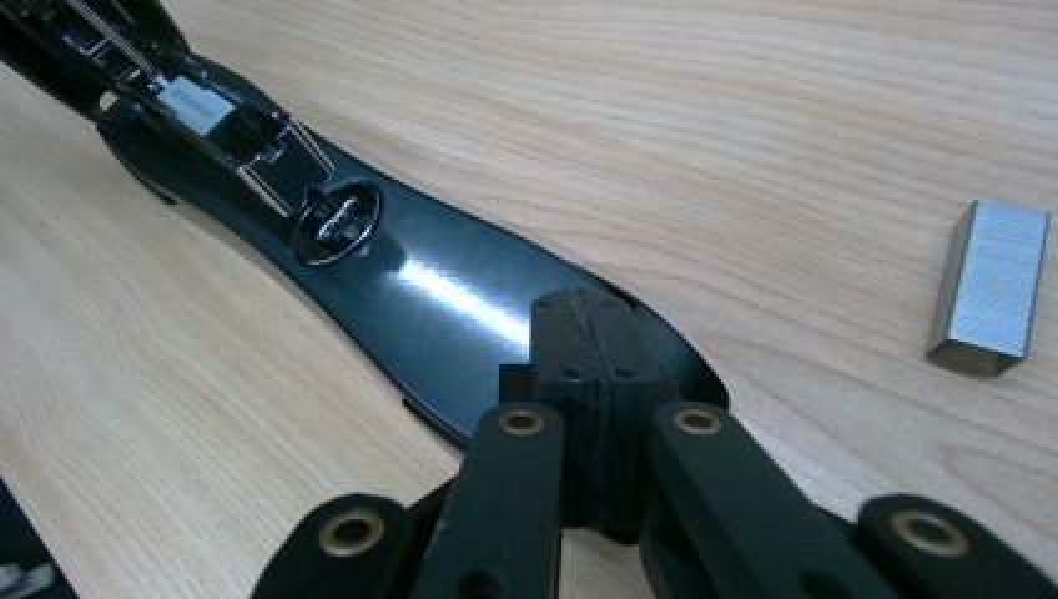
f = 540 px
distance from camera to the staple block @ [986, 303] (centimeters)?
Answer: 10.5 cm
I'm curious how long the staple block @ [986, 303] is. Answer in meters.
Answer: 0.037 m
